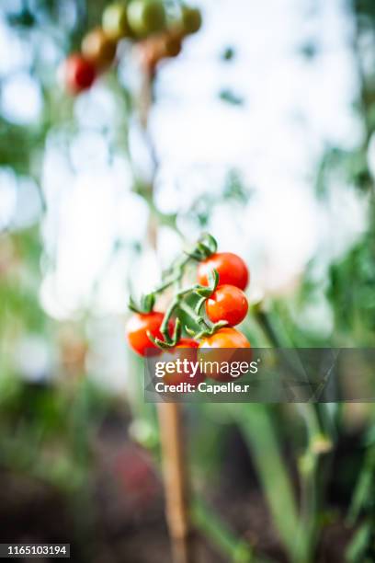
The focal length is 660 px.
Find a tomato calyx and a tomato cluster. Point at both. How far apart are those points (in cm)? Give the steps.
Tomato calyx: pixel (166, 335), depth ~ 35.9 cm
Tomato cluster: pixel (214, 306), depth ~ 36.0 cm
Offset across the image ~ 3.0 cm
Depth offset = 36.0 - 35.9 = 0.1 cm
Distance = sqrt(offset across the image**2 + depth offset**2) = sqrt(3.0**2 + 0.1**2) = 3.0 cm
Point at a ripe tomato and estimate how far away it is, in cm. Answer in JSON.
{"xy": [222, 352], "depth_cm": 34.7}
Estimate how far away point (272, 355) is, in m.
0.481
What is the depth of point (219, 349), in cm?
34.5
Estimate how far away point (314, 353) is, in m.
0.522
